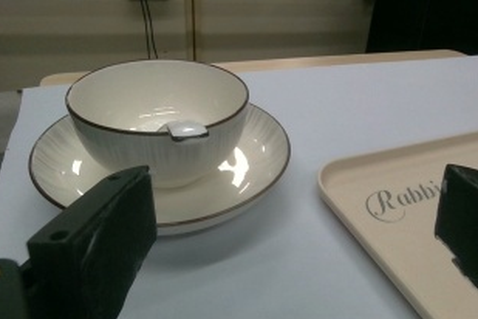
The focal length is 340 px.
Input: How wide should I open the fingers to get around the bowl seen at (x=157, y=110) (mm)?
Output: 97 mm.
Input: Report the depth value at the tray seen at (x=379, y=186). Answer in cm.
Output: 27.1 cm.
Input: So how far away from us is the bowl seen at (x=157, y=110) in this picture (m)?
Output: 0.265 m.
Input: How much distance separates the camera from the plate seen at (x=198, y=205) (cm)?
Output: 23.1 cm.
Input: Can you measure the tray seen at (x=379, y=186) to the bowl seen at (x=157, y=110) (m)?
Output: 0.188 m.
